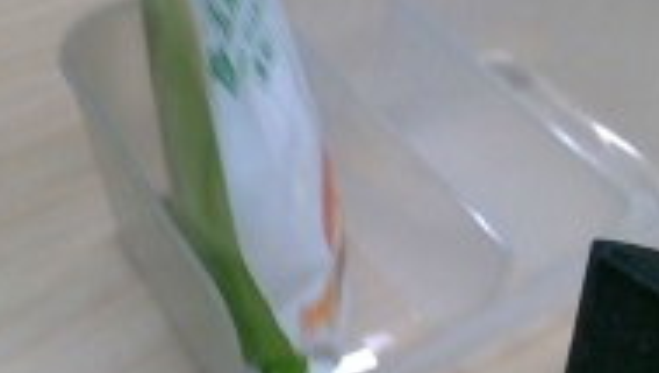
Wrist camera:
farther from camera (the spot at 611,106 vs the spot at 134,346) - The spot at 611,106.
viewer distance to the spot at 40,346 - 27 cm.
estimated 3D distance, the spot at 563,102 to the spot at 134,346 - 23 cm.
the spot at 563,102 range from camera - 38 cm.
